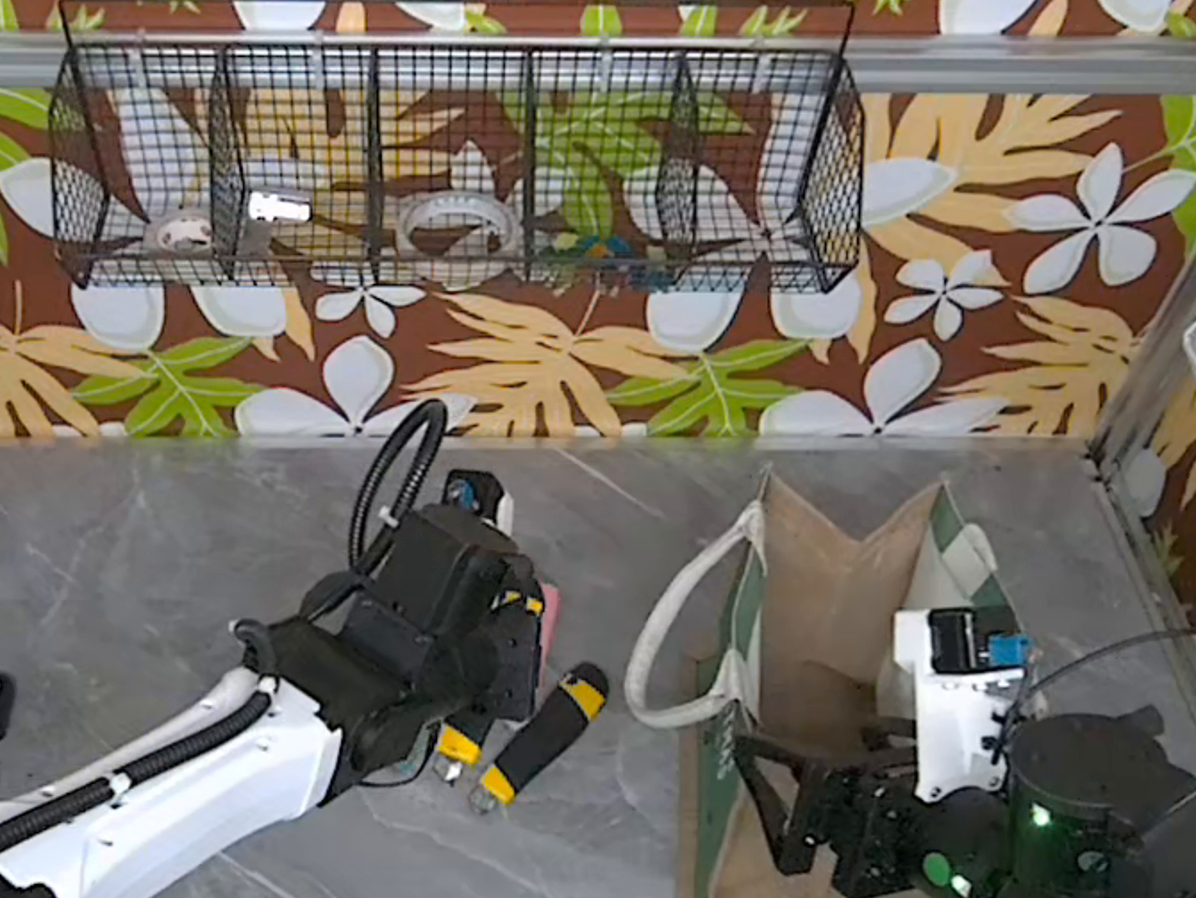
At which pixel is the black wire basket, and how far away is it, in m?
(563, 140), 0.979 m
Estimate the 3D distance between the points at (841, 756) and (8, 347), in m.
0.857
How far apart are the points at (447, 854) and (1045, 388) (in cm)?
72.7
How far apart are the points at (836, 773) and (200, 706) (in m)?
0.299
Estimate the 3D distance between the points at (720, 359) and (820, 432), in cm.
15.5
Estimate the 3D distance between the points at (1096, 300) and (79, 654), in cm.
92.4
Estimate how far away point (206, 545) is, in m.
1.151
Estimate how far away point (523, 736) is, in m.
1.022
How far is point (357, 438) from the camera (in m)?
1.268
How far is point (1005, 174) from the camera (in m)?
1.036
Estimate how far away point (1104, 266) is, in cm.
111.9
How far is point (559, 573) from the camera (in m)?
1.128
